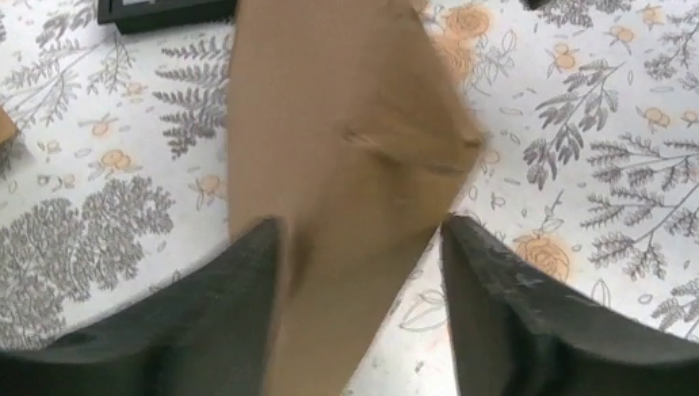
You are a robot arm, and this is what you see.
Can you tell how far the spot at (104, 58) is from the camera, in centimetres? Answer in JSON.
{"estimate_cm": 36.6}
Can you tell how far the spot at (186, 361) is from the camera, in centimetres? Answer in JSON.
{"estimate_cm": 6.4}
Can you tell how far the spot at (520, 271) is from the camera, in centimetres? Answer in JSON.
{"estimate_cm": 10.4}
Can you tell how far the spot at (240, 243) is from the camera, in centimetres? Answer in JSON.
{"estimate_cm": 12.1}
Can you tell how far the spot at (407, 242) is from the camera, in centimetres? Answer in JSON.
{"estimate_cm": 14.7}
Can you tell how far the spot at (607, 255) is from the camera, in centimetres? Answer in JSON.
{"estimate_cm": 27.4}
